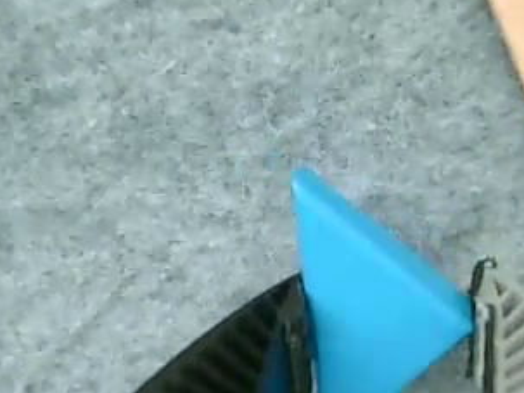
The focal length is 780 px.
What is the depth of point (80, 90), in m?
0.134
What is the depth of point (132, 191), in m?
0.141
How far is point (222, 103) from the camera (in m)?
0.134
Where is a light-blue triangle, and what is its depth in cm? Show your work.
Location: (391, 315)
Endpoints: (309, 308), (459, 289)
Apparent size = √((459 - 309)² + (308 - 289)²) = 151 px
Actual size ≈ 2.5 cm
Depth = focal length × actual size / apparent size = 780 × 2.5 / 151 = 12.9 cm
